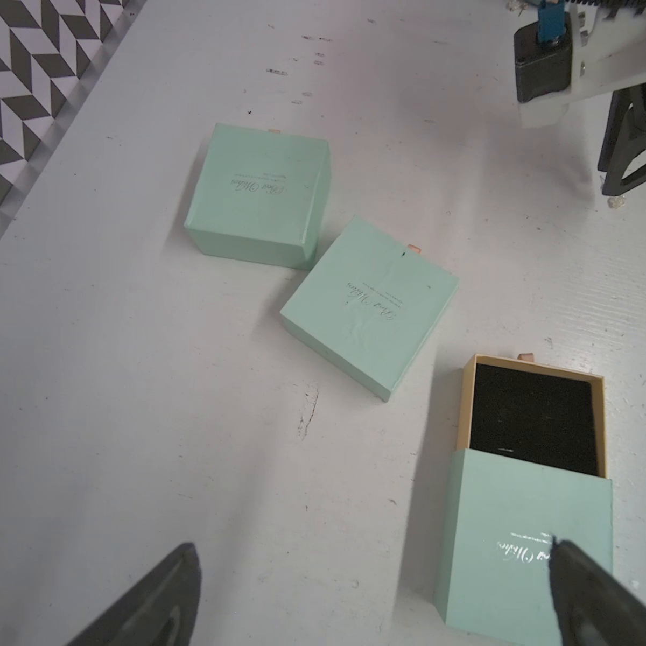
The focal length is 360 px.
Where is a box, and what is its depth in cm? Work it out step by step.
Position in the image: (264, 182)
Edges: (247, 260), (269, 131)
Size in the image = sqrt((269 - 247)^2 + (260 - 131)^2) = 131 px
Real size ≈ 9.4 cm
Distance = focal length * real size / size in the image = 360 * 9.4 / 131 = 25.8 cm
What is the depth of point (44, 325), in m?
0.276
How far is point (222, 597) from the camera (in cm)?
22.3
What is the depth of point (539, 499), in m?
0.208
